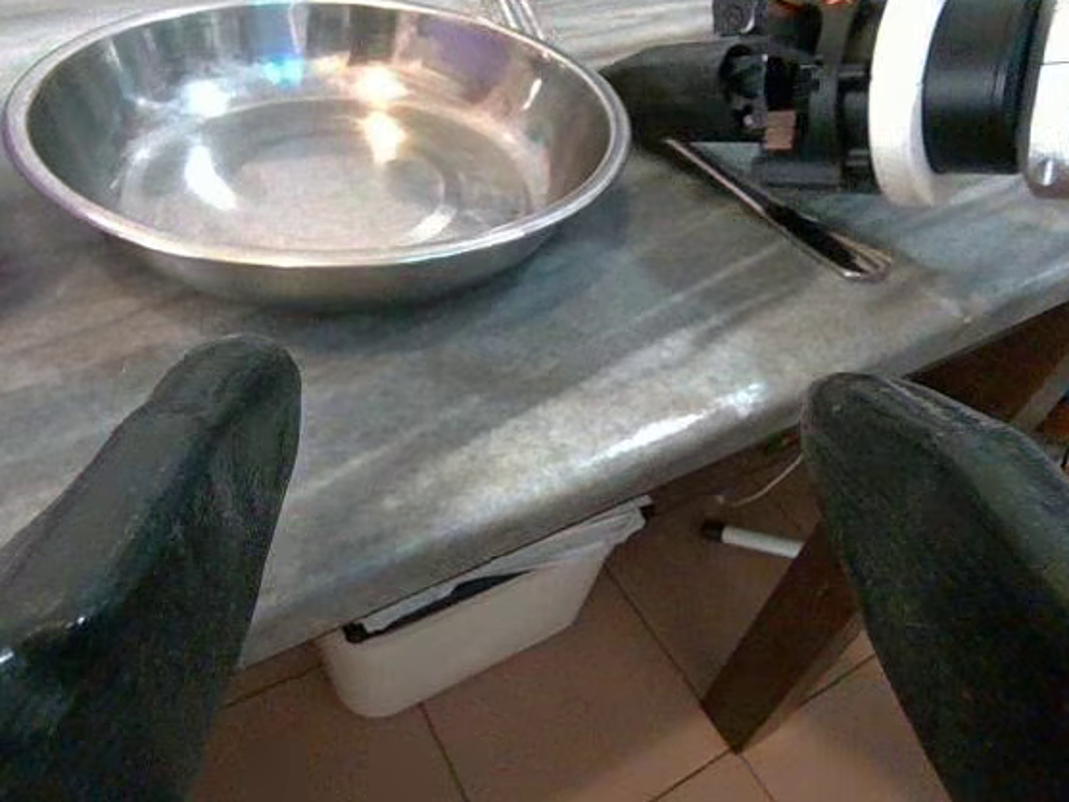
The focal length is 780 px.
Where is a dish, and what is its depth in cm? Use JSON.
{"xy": [308, 142], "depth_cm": 24.3}
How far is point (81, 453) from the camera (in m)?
0.152
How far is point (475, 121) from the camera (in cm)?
25.5
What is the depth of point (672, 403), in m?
0.181
